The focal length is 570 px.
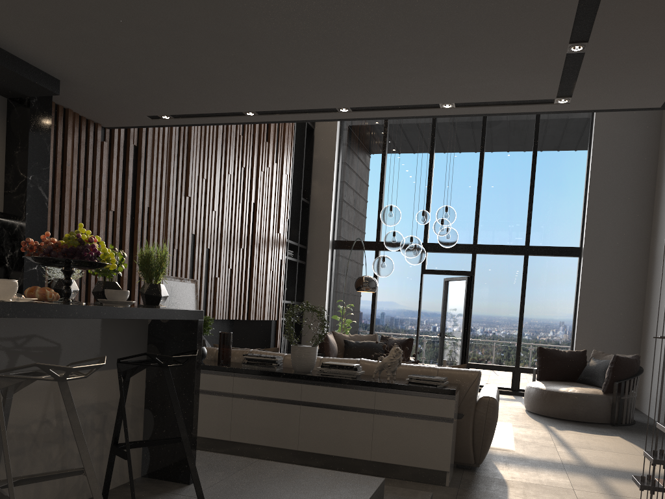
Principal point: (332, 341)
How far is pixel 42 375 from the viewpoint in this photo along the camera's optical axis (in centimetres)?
202

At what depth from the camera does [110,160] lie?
5002 millimetres

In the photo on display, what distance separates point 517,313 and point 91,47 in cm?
795

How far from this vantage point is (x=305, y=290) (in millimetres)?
10530

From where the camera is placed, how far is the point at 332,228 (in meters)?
10.5

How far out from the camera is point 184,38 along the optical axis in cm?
316

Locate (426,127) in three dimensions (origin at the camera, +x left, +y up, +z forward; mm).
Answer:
(-1662, 3807, 10068)

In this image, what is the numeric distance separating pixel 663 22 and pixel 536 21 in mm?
577

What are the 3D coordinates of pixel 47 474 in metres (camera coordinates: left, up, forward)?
(1.02, -0.47, 2.03)

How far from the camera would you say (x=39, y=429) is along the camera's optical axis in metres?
2.34

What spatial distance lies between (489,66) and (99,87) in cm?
264

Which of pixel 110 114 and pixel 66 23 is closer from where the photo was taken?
pixel 66 23

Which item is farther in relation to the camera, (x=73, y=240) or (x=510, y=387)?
(x=510, y=387)

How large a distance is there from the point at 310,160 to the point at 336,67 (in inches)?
283

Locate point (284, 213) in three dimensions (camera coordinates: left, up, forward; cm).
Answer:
(75, 202, 892)

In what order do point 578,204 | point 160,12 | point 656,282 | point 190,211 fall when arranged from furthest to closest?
point 578,204
point 656,282
point 190,211
point 160,12

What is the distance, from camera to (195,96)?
13.2 feet

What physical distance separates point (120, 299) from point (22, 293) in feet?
6.82

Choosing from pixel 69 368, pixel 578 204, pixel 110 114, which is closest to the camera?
pixel 69 368

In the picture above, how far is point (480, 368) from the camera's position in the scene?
9863 mm

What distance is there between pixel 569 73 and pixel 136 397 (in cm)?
303

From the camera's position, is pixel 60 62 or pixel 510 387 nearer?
pixel 60 62

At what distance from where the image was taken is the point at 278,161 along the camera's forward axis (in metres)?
8.48
